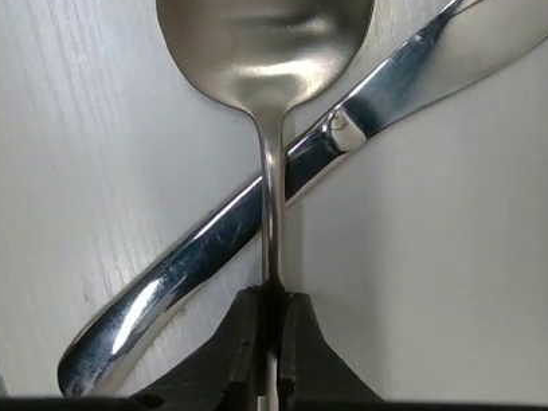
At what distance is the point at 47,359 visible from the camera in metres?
0.16

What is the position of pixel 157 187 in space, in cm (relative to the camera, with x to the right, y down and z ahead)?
(-3.1, -0.5, 14.3)

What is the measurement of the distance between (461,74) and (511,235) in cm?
4.6

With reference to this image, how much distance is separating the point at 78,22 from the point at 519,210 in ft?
0.41

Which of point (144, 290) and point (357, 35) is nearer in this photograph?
point (357, 35)

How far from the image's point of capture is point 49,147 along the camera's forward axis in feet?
0.47

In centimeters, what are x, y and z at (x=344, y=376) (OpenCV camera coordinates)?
(1.2, 2.8, 8.5)

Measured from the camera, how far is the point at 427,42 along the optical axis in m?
0.13

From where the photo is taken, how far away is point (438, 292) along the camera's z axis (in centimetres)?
14.6

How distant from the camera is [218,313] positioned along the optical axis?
0.496 feet

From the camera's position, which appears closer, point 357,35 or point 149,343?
point 357,35

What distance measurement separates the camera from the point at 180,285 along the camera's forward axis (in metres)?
0.15

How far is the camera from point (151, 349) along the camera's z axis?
15.5cm

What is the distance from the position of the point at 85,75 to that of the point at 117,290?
5.9 cm

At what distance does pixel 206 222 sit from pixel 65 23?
0.06 metres

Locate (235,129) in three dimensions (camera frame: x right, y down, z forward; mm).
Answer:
(-10, -20, 139)

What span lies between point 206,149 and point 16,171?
2.04 inches

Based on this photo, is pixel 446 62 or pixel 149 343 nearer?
pixel 446 62

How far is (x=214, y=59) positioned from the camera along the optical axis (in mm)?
130

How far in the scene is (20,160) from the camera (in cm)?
14.4

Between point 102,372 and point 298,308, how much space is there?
0.224 feet
